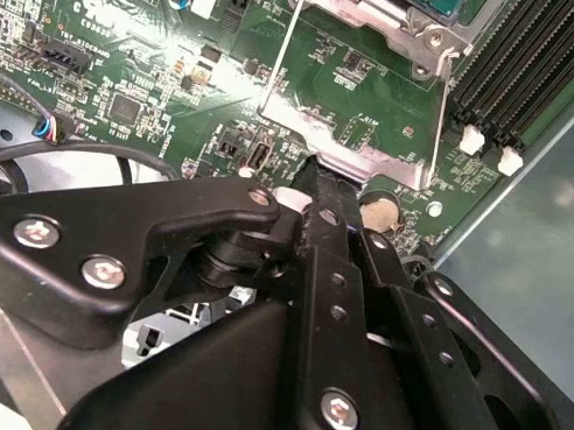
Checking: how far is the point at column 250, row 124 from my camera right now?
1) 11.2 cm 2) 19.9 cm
2
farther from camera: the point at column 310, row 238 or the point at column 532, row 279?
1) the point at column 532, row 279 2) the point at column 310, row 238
1
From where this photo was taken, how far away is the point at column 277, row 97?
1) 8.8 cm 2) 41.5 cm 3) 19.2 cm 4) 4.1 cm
3
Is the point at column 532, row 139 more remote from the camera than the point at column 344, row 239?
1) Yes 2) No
1
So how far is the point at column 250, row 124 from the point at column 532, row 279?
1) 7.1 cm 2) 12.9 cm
2
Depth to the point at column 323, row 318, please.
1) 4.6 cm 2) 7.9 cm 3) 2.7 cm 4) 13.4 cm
2
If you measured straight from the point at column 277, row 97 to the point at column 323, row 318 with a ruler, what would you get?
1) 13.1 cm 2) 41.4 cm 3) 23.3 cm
1
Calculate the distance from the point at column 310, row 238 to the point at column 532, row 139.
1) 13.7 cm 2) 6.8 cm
1
